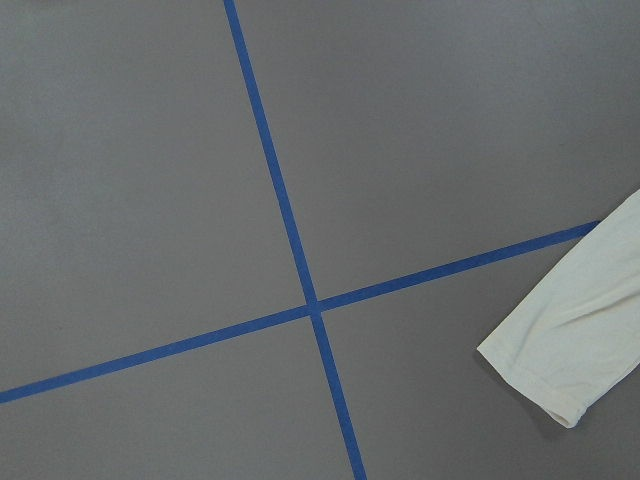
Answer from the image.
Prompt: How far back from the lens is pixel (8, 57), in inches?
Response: 18.5

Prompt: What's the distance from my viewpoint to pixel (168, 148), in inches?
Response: 17.6

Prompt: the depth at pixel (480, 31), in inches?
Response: 17.5

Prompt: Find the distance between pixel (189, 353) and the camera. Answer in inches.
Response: 16.4

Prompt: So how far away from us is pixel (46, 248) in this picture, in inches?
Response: 17.2

